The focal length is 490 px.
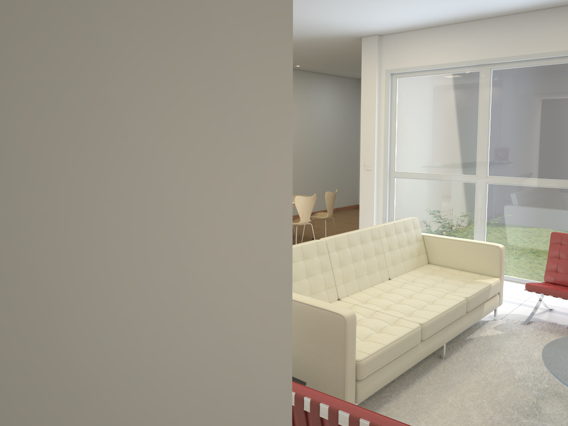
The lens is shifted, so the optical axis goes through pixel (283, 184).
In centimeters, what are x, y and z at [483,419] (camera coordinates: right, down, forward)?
(124, 146, 304)

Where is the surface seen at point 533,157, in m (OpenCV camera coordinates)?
(2.93, -0.31, 5.75)

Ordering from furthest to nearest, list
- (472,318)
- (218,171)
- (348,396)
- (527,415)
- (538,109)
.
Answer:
(538,109)
(472,318)
(527,415)
(348,396)
(218,171)

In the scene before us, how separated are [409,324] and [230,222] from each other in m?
3.49

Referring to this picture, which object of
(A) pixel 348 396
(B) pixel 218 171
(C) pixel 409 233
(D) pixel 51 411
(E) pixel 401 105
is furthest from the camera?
(E) pixel 401 105

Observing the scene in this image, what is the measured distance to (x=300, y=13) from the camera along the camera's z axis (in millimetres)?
5735

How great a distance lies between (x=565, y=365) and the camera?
114 inches

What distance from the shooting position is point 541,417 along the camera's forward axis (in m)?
3.04

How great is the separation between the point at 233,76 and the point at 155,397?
14 cm

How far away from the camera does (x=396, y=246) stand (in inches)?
186

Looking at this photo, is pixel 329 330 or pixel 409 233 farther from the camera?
pixel 409 233

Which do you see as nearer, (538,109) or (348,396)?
(348,396)

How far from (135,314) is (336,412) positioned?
169cm

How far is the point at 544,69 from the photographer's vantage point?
5.61 meters

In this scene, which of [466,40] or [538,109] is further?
[466,40]

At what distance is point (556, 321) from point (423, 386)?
2.04 m

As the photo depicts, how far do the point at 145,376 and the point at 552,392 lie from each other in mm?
3930

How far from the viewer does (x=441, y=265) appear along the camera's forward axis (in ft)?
16.4

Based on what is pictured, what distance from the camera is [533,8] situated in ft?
18.1

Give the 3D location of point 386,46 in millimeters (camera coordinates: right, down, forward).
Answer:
(1436, -1933, 6892)

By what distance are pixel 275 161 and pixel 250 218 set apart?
0.03 metres

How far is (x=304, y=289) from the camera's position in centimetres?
368

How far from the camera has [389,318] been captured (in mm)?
3568
